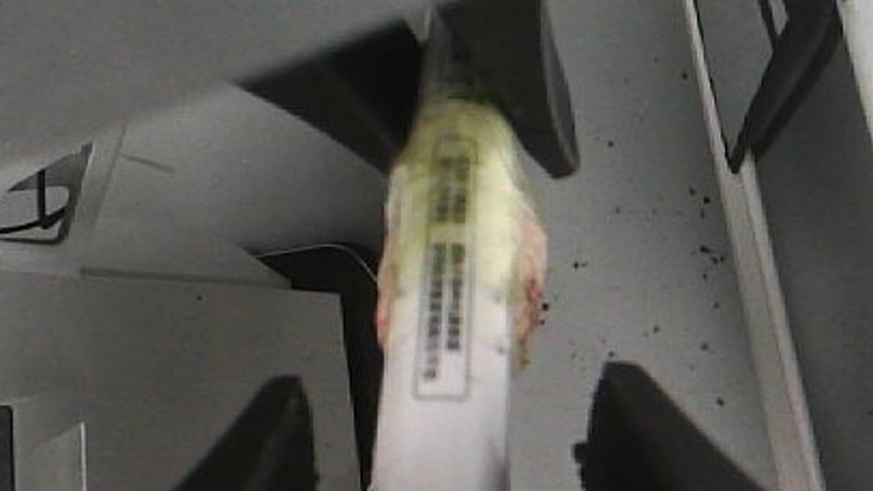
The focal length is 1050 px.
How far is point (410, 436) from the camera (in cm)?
11.2
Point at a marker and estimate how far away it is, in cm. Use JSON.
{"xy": [445, 316], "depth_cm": 12.3}
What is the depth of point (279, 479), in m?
0.09
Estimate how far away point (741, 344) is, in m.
1.07
